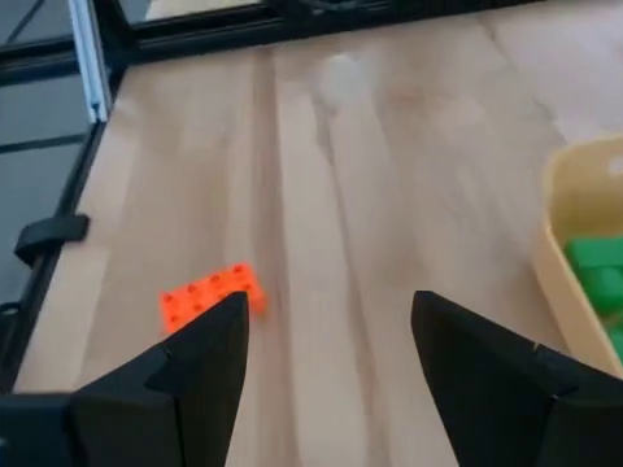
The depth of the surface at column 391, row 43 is 46.2 cm.
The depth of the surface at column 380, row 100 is 39.9 cm.
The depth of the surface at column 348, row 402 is 22.9 cm.
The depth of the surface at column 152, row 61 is 49.4 cm.
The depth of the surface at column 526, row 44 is 43.2 cm.
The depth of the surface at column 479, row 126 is 36.2 cm.
